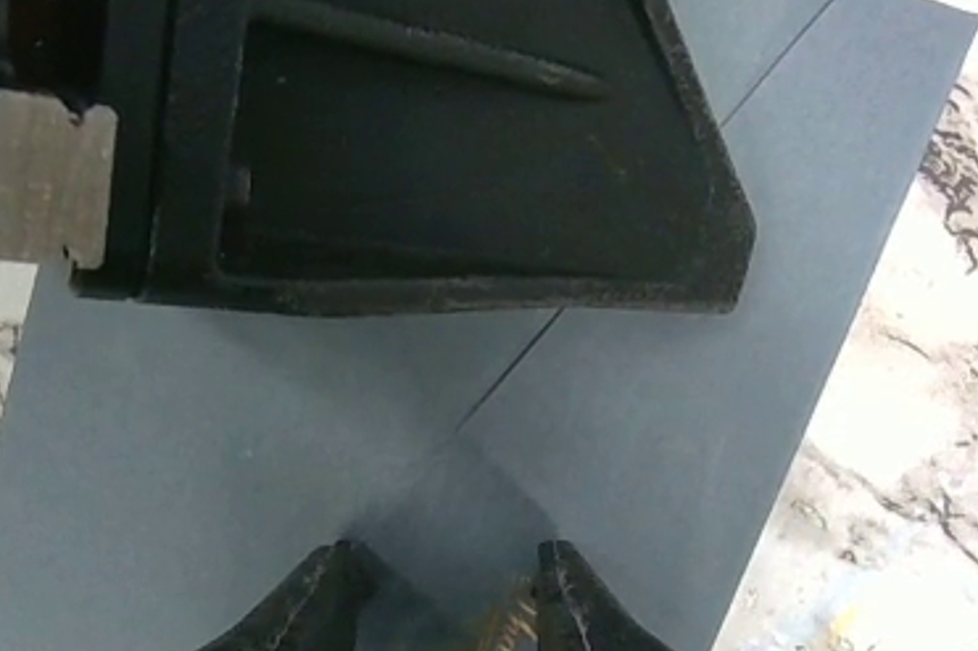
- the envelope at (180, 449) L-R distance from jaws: left 39 millimeters
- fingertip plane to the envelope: 14 millimeters
